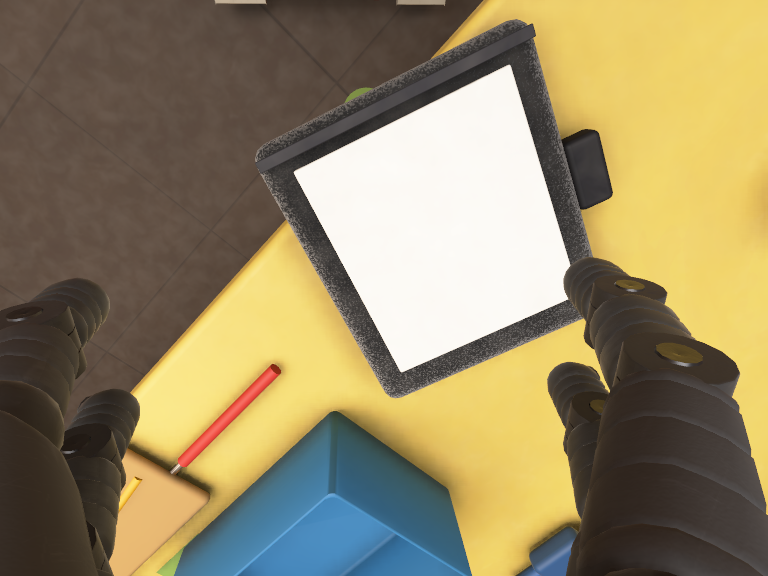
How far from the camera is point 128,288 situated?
3.944 feet

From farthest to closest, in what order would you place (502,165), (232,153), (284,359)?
(232,153) → (284,359) → (502,165)

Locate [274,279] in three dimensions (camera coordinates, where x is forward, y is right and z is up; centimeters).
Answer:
(46.9, -11.8, 0.9)

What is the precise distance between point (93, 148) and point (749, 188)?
4.182ft

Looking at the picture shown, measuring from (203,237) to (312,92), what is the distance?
47.4cm

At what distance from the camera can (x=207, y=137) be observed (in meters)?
1.07

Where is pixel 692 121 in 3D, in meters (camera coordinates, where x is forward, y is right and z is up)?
(0.443, 0.315, 0.170)

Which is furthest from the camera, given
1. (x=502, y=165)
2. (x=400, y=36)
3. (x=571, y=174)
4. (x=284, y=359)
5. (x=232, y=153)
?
(x=232, y=153)

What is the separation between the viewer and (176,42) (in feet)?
3.25

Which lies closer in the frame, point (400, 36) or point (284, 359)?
point (284, 359)

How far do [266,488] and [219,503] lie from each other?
0.345ft

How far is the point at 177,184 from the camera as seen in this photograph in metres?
1.11

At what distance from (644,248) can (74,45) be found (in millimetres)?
1210

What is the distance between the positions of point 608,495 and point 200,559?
633 millimetres

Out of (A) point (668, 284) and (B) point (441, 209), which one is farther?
(A) point (668, 284)

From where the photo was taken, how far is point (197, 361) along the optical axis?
500mm

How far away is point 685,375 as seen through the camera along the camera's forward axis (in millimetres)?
70

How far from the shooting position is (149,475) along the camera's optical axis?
20.82 inches

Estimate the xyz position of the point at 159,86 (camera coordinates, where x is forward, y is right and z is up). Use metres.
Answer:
(1.020, -0.528, 0.474)

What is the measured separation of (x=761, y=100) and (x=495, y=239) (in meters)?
0.32

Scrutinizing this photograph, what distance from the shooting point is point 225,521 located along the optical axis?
558 mm

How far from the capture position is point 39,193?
108.8cm

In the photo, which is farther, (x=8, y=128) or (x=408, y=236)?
(x=8, y=128)
